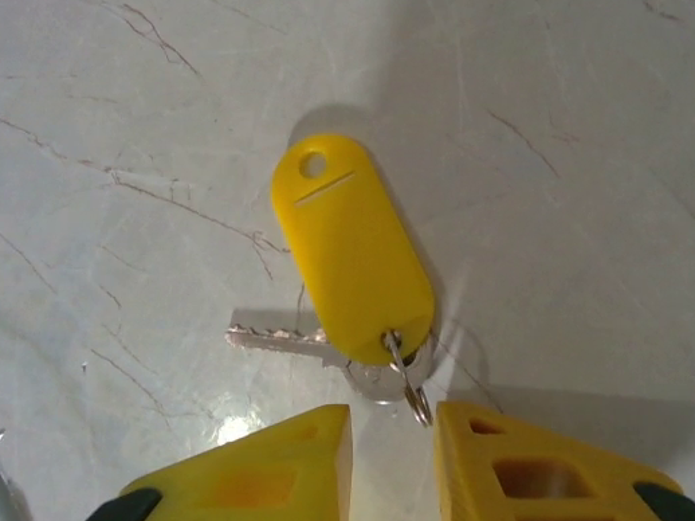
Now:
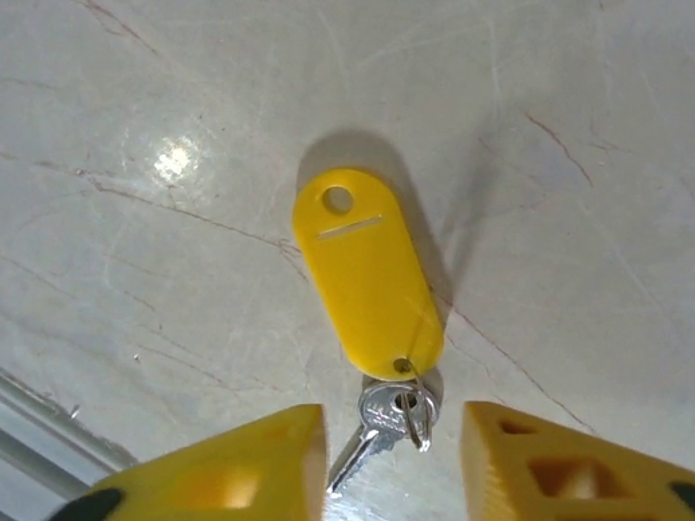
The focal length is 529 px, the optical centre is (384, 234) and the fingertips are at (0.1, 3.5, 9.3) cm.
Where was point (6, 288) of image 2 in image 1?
[2, 279]
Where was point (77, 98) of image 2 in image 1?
[128, 109]
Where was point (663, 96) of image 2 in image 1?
[615, 92]
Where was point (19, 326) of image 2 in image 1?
out of view
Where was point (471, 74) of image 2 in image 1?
[440, 80]
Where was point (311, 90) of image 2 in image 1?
[307, 97]
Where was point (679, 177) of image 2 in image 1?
[647, 167]
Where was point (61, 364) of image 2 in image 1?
[11, 371]
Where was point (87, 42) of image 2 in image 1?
[151, 68]
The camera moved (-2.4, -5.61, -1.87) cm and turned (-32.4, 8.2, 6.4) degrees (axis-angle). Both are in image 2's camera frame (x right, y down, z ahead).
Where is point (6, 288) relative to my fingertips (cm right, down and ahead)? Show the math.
Same point in image 1: (2, 279)
Lens distortion: small
With the camera's turn undone = (2, 279) rotated by (32.4, -8.2, -6.4) degrees = (-188, 5)
Shift in y = 5 - 288 = -283 px
Pixels from centre = 5 - 234 = -229 px
Depth = (focal length * move down - pixels from centre * move ahead) / shift = (529 * (-5.61) - (-229) * (-1.87)) / (-283) = (-2967.69 - 428.23) / (-283) = -3395.92 / (-283) = 12.0 cm
Right of the camera = (x - centre x) * depth / focal length = (6 - 384) * 12.0 / 529 = -8.6 cm
Down from the camera = (y - centre y) * depth / focal length = (288 - 234) * 12.0 / 529 = 1.2 cm
Offset = (right, down, depth) - fingertips = (-8.6, 1.2, 12.0) - (0.1, 3.5, 9.3) = (-8.7, -2.3, 2.7) cm
Would closing now pinch that exact spot? no
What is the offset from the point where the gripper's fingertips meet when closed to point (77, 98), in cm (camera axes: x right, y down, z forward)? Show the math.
Same point in image 1: (128, 109)
Lens distortion: small
With the camera's turn undone = (128, 109) rotated by (32.4, -8.2, -6.4) degrees = (-146, -292)
Shift in y = -292 - 98 = -390 px
Pixels from centre = -292 - 234 = -526 px
Depth = (focal length * move down - pixels from centre * move ahead) / shift = (529 * (-5.61) - (-526) * (-1.87)) / (-390) = (-2967.69 - 983.62) / (-390) = -3951.31 / (-390) = 10.1 cm
Right of the camera = (x - centre x) * depth / focal length = (77 - 384) * 10.1 / 529 = -5.9 cm
Down from the camera = (y - centre y) * depth / focal length = (98 - 234) * 10.1 / 529 = -2.6 cm
Offset = (right, down, depth) - fingertips = (-5.9, -2.6, 10.1) - (0.1, 3.5, 9.3) = (-6.0, -6.1, 0.8) cm
Would closing now pinch that exact spot? no
